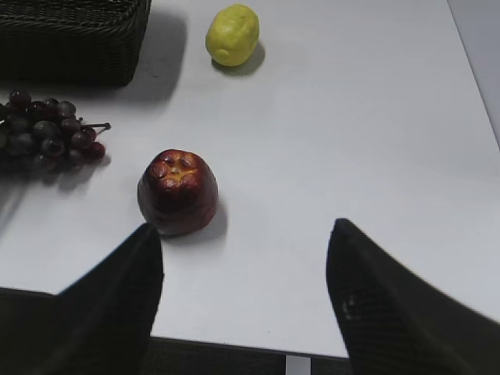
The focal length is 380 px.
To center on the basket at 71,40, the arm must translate left.
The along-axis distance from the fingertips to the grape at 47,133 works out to 10.6 in.
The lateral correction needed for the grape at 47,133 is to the left.
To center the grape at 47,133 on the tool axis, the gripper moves 7.6 in left and 2.0 in down.
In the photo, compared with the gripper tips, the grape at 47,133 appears higher.
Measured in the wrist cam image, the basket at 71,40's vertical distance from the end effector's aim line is 1.2 in up.
